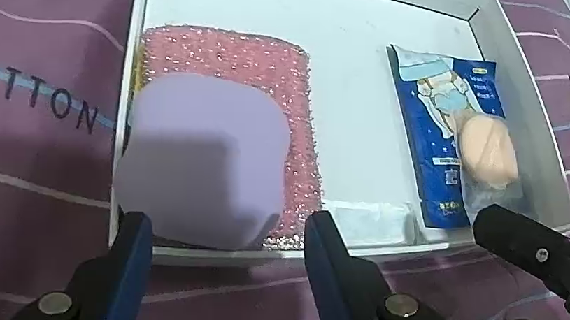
What's the range from the camera to the blue mask packet in mm? Answer in JSON. Answer: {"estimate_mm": 240}
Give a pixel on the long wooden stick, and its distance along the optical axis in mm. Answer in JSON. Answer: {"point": null, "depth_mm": null}
Can you see a lilac makeup sponge? Answer in JSON. Answer: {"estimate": true}
